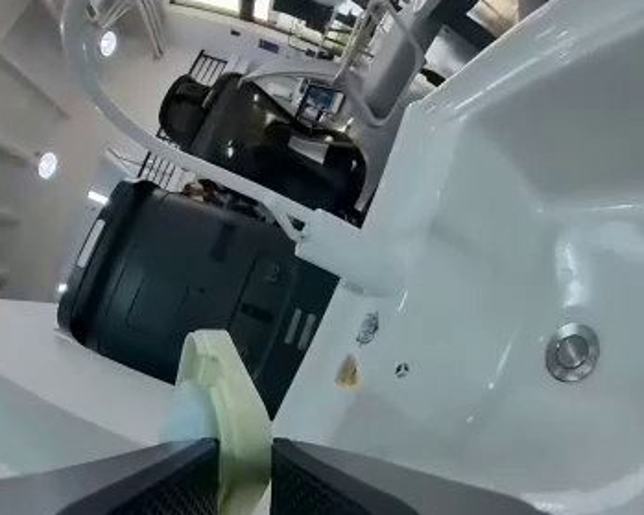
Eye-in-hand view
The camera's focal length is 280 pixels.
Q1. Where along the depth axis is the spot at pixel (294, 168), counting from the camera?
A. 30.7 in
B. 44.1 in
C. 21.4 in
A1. B

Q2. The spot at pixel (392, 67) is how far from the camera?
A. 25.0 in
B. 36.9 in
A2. B

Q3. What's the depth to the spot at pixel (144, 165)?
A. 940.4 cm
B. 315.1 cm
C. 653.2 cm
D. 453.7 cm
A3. D

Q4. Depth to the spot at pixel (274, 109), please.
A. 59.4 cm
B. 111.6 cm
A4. B

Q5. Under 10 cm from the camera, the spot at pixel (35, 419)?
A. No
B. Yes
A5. A

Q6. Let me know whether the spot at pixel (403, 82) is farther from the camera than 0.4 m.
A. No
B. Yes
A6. B

